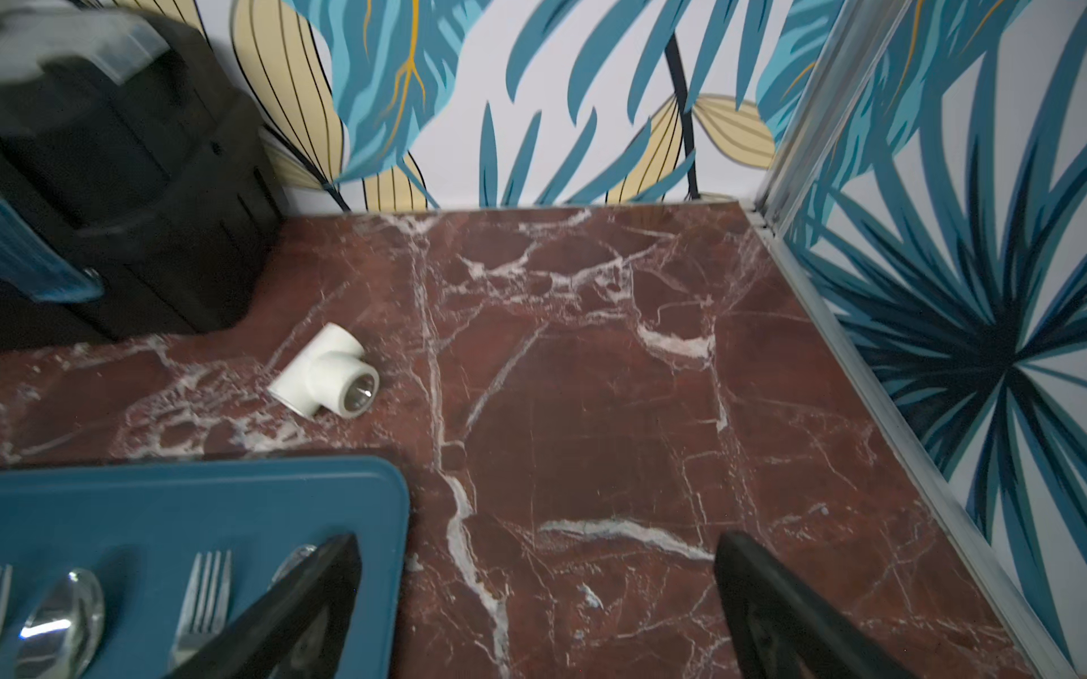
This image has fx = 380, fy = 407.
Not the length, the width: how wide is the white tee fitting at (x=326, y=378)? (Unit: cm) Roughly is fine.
About 6 cm across.
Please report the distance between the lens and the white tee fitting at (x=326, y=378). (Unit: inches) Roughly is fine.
That's 10 in.
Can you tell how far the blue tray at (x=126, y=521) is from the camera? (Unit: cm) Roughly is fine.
24 cm or so.
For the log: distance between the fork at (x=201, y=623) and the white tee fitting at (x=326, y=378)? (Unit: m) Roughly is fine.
I get 0.14 m.
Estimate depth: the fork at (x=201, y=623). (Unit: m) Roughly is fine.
Roughly 0.21 m from the viewpoint.
